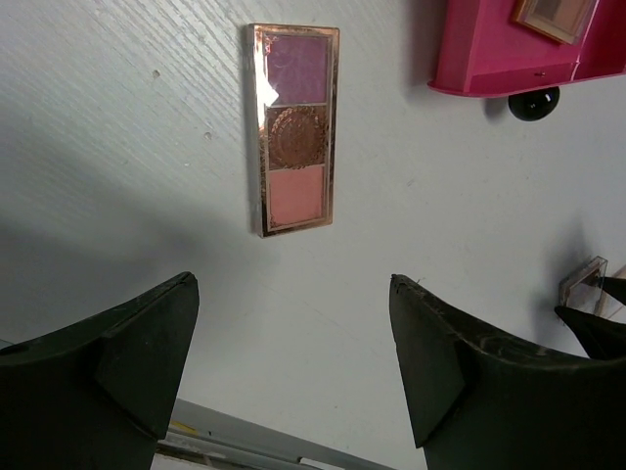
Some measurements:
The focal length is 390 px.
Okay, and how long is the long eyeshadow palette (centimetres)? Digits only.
10.3

